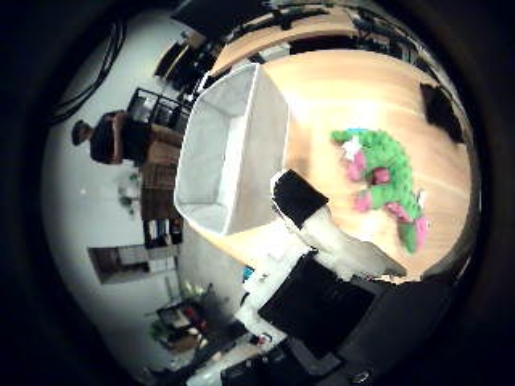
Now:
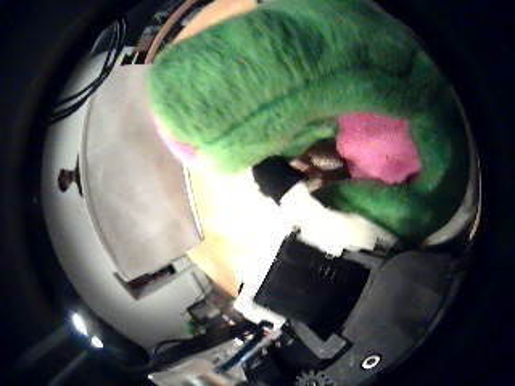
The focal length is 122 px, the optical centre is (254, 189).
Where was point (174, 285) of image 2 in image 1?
[144, 283]
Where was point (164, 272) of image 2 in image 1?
[138, 268]
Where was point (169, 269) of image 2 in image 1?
[144, 266]
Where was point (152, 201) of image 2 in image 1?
[269, 178]
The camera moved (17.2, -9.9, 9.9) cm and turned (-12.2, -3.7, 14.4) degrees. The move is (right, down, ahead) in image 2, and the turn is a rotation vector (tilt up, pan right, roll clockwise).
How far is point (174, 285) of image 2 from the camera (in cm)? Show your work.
In image 1: (144, 283)
Lens distortion: too large to triangulate
Depth by eye ~ 221.2 cm
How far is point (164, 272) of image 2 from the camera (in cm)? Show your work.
In image 1: (138, 268)
Lens distortion: too large to triangulate
Depth by eye ~ 212.3 cm
